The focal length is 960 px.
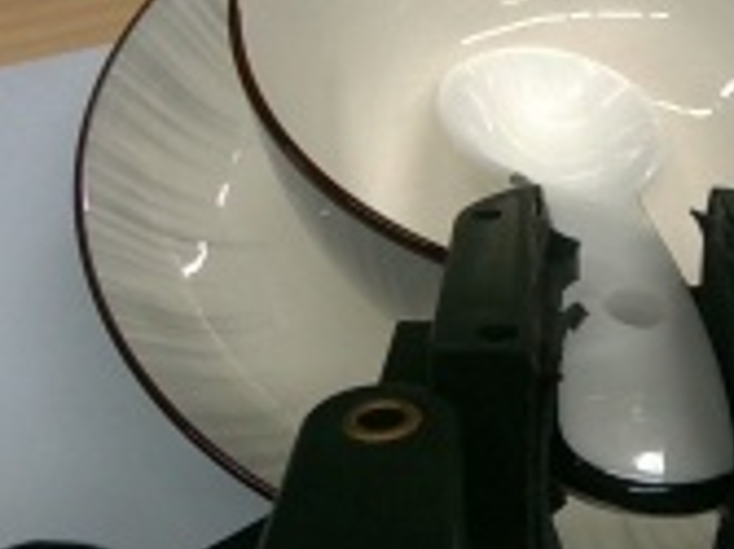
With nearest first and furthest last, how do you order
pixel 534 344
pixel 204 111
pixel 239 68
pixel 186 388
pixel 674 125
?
pixel 534 344
pixel 239 68
pixel 186 388
pixel 674 125
pixel 204 111

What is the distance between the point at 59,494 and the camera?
7.04 inches

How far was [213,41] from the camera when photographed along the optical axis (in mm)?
205

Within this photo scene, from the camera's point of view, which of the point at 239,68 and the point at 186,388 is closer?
the point at 239,68

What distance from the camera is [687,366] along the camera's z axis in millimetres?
94

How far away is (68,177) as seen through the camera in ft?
0.726

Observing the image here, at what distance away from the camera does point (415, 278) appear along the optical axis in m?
0.105

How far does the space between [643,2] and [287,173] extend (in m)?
0.092

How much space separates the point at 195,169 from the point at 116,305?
0.041 meters

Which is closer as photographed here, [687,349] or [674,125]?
[687,349]

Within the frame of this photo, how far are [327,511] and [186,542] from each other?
0.113m

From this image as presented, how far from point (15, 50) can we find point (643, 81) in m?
0.178

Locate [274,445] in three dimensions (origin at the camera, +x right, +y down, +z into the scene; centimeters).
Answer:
(-1.3, 2.6, 15.3)

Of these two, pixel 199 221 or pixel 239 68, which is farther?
pixel 199 221

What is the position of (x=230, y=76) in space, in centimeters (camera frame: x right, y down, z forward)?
(-2.7, -4.1, 20.5)

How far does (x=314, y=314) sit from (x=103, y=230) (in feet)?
0.129

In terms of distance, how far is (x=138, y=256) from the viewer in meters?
0.174

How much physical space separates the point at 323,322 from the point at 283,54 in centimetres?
5.5

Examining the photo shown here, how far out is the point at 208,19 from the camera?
8.08 inches

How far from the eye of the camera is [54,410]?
0.618 ft

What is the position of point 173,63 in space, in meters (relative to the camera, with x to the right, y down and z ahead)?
(-0.038, -0.042, 0.199)

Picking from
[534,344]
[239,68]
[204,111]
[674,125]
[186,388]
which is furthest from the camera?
[204,111]

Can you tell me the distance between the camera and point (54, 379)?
0.630ft
